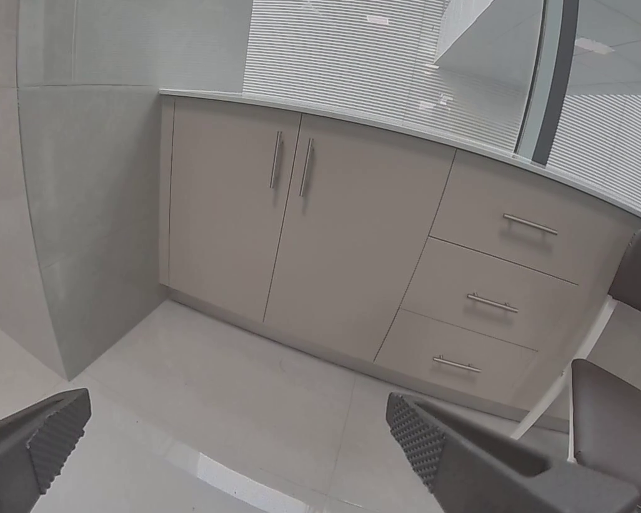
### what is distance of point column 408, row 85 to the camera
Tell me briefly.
Approximately 47.5 inches.

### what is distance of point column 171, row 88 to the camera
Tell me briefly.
Approximately 31.5 inches.

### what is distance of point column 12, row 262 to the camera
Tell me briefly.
Approximately 21.8 inches.

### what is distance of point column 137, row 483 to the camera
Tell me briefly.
Approximately 22.7 inches.

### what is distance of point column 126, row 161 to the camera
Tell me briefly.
Approximately 28.4 inches.

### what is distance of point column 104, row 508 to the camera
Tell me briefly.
Approximately 19.4 inches.

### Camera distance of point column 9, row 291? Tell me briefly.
24.1 inches from the camera.

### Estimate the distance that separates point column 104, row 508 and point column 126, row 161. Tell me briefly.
Around 33.9 inches, point to point.

